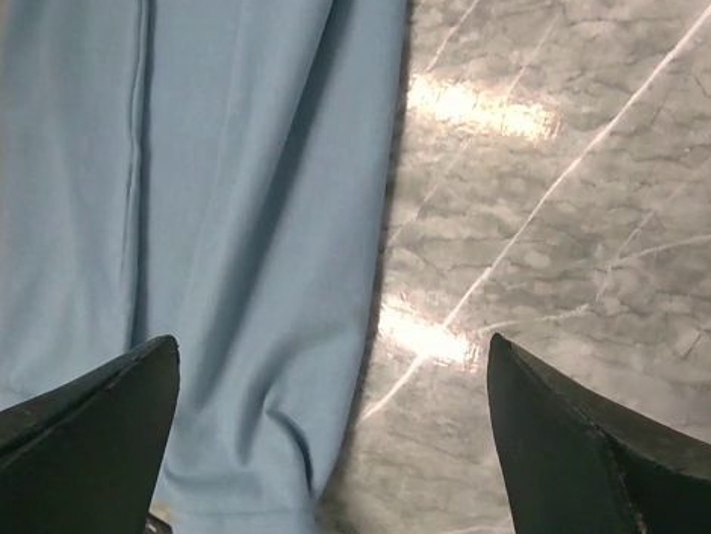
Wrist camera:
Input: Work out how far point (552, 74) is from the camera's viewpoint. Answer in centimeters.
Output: It's 23.2 centimeters away.
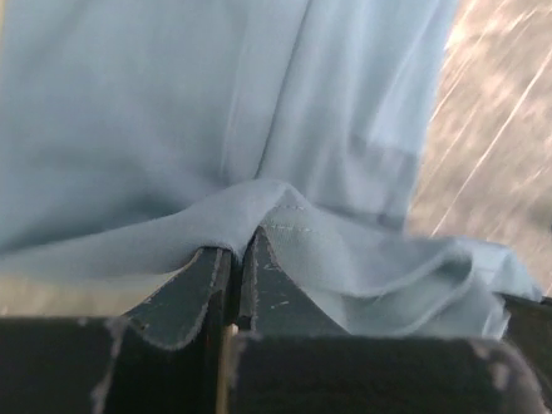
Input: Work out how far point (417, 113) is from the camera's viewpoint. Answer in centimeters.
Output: It's 31.5 centimeters away.
